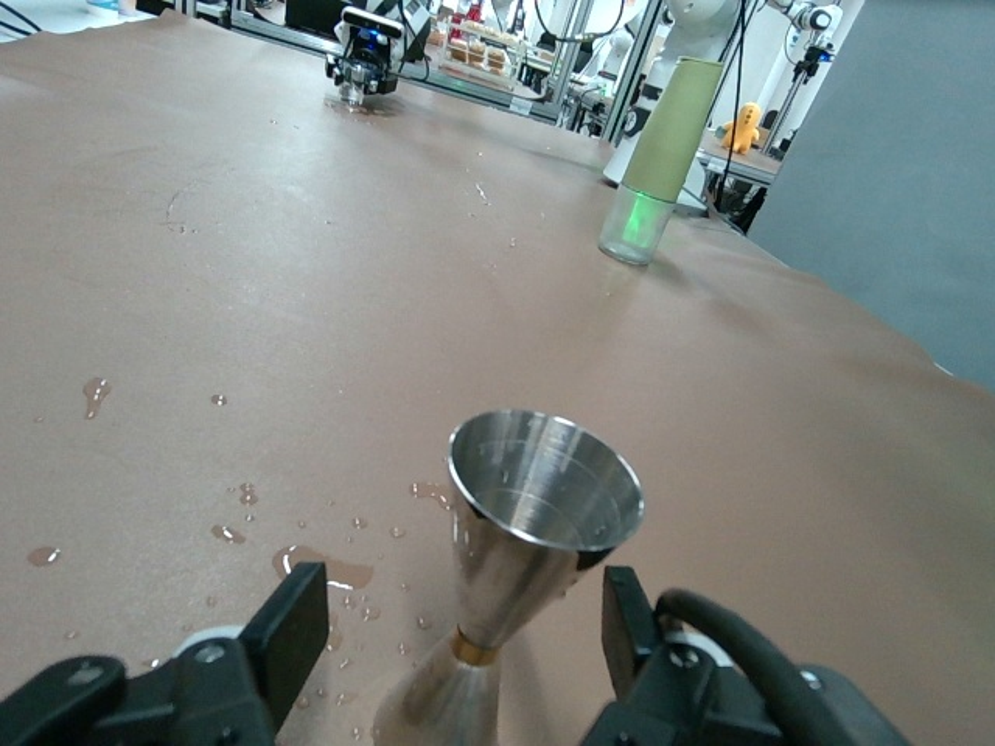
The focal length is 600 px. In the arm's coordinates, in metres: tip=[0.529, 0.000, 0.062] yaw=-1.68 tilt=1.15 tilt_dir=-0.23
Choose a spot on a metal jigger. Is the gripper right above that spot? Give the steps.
Metal jigger: at (551, 501)
Going straight down, the gripper lands at: (446, 659)
Offset right in the image ≈ 0.015 m
Offset up in the image ≈ 0.010 m
Image right, in the arm's axes = (cos(yaw), sin(yaw)) = (cos(-1.68), sin(-1.68)) = (-0.109, -0.994)
Image up, in the arm's axes = (-sin(yaw), cos(yaw)) = (0.994, -0.109)
Move = offset right * image right + offset up * image up = 0.015 * (-0.109, -0.994) + 0.010 * (0.994, -0.109) = (0.008, -0.016) m
Target = tip + move = (0.529, 0.000) + (0.008, -0.016) = (0.537, -0.016) m
Length of the move = sqrt(0.008^2 + (-0.016)^2) = 0.018 m
Lined up (within 0.02 m)? 0.018 < 0.02, so yes
